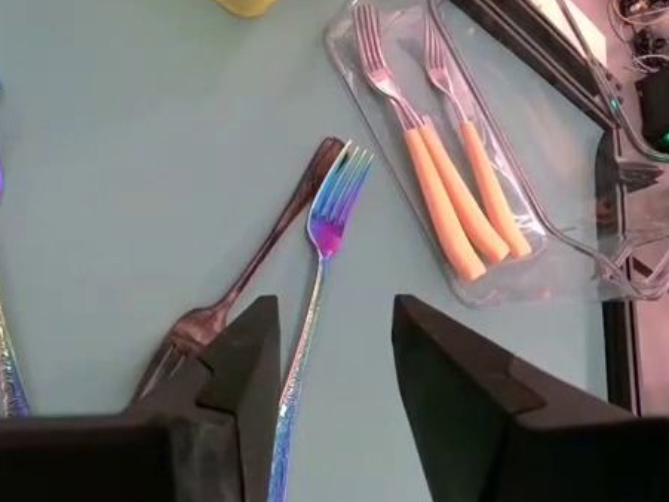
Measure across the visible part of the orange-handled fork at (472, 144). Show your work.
True size ~ 19.3 cm
Opposite edges: (424, 31), (520, 257)
Size in pixels = sqrt((520 - 424)**2 + (257 - 31)**2) = 246 px
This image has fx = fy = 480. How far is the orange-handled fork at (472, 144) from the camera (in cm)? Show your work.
Distance = focal length * true size / size in pixels = 480 * 19.3 / 246 = 37.7 cm
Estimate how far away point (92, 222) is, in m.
0.21
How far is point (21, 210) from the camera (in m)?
0.20
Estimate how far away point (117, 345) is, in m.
0.21
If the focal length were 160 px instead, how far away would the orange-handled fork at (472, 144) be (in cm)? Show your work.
Distance = focal length * true size / size in pixels = 160 * 19.3 / 246 = 12.6 cm
